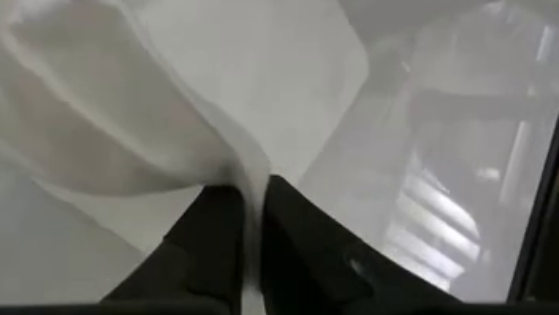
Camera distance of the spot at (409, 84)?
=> ~33.8 centimetres
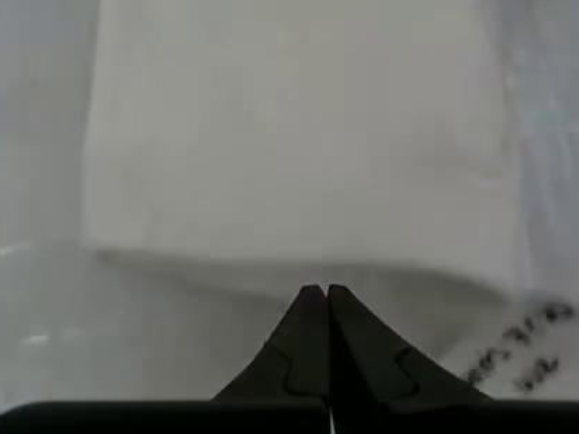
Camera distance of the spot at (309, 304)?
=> ~9.3 centimetres
